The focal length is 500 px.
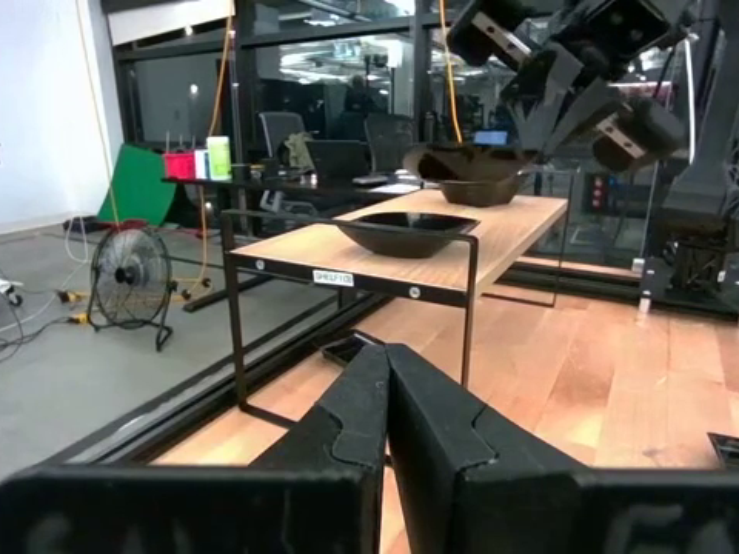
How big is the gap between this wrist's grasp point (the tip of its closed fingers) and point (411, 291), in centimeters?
21.7

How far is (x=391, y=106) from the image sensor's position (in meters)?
3.731

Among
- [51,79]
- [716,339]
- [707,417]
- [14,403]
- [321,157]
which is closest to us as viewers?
[707,417]

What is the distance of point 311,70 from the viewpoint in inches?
149.91

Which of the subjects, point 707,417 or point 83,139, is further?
point 83,139

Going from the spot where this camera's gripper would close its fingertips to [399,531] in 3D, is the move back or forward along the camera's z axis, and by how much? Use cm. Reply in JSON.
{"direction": "forward", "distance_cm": 19.9}

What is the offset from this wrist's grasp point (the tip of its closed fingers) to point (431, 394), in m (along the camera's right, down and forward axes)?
(0.006, -0.002, -0.032)

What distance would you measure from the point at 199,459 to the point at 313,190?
7.477 ft

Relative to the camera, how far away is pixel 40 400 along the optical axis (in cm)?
211.9

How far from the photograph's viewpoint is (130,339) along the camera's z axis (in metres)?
2.748

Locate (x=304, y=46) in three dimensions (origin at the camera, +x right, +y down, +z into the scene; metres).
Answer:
(-0.506, -1.756, 3.775)

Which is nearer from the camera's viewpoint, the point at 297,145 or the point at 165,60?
the point at 297,145

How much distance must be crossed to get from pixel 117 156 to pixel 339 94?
8.200 ft

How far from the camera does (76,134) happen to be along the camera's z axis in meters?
4.421

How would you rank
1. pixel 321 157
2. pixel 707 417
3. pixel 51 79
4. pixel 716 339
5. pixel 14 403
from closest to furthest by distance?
1. pixel 707 417
2. pixel 716 339
3. pixel 14 403
4. pixel 321 157
5. pixel 51 79

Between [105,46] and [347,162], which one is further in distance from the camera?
[105,46]

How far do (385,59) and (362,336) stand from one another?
11.461 feet

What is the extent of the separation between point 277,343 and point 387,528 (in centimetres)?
26.4

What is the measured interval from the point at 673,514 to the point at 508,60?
0.414 metres

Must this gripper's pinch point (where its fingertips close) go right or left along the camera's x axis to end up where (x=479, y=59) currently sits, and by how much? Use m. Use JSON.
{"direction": "right", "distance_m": 0.083}

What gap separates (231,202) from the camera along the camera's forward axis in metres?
3.176

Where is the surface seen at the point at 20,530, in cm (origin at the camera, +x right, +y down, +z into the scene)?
(-2.5, 1.8, 3.3)

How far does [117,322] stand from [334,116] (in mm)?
2193

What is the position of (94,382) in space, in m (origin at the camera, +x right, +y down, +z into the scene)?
(-1.318, 0.505, 2.290)

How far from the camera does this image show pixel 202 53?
13.692 feet

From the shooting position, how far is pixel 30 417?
6.529 ft

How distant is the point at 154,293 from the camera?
272.1 cm
